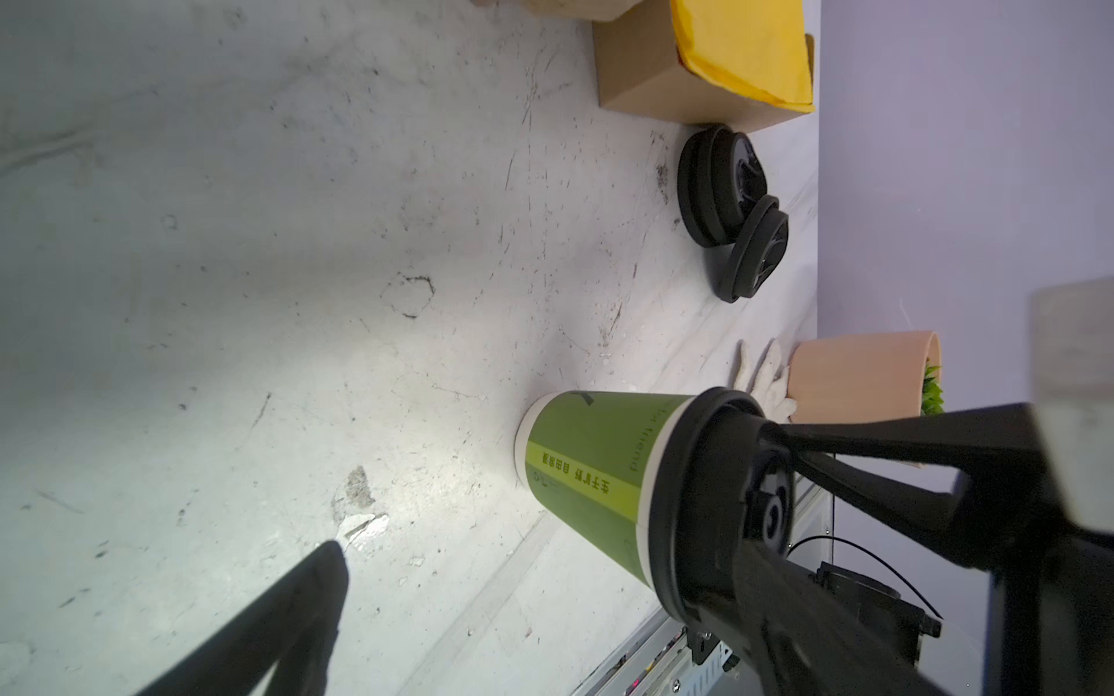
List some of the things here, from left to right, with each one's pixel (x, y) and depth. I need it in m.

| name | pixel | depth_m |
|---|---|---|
| green paper cup | [593, 459] | 0.172 |
| cardboard box | [640, 71] | 0.226 |
| yellow padded envelope | [756, 50] | 0.272 |
| white glove | [769, 392] | 0.431 |

